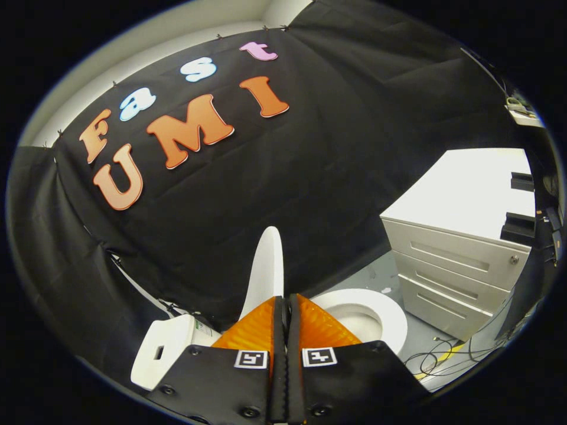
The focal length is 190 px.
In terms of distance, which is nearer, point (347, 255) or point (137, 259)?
point (137, 259)

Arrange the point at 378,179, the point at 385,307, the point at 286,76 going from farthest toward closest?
the point at 378,179
the point at 286,76
the point at 385,307

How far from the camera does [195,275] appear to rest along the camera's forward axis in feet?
3.38

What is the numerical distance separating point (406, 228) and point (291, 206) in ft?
2.33

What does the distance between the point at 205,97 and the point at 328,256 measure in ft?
4.51

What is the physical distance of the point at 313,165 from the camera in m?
1.03

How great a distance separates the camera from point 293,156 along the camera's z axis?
0.99 metres

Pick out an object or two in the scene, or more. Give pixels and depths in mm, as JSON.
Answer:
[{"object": "bowl", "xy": [374, 307], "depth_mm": 440}]

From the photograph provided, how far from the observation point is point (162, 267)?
0.97 m

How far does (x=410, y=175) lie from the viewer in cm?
103.3

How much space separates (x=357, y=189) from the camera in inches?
44.53

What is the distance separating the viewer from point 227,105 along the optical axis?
0.83 m

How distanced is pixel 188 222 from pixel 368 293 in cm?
91.1

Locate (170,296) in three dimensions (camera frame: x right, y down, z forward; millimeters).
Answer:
(-831, 700, 1075)

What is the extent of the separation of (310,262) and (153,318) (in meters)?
1.33

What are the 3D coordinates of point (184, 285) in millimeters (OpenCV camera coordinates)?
(-667, 562, 1061)

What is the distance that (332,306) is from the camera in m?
0.55

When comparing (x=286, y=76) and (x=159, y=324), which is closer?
(x=159, y=324)
